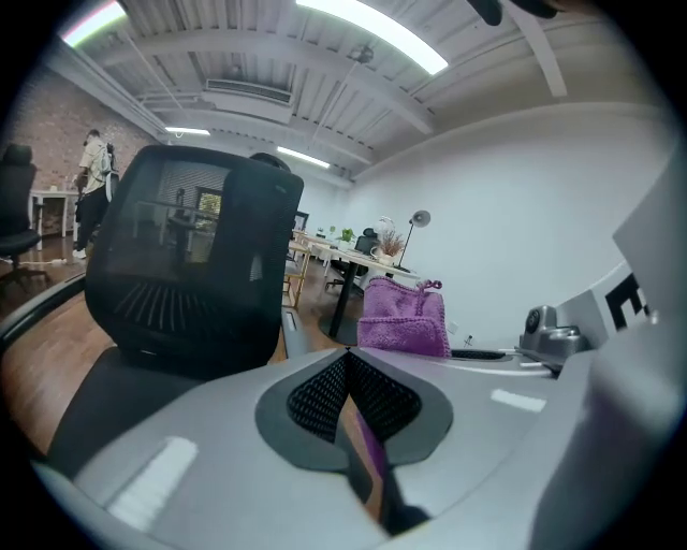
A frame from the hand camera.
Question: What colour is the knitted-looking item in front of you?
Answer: Purple

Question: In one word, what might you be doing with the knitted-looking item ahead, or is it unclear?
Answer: Unclear

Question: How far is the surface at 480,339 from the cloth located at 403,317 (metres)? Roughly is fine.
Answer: Roughly 1.6 metres.

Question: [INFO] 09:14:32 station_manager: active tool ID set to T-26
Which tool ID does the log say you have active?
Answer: T-26

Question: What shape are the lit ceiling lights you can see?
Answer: Long, narrow strips

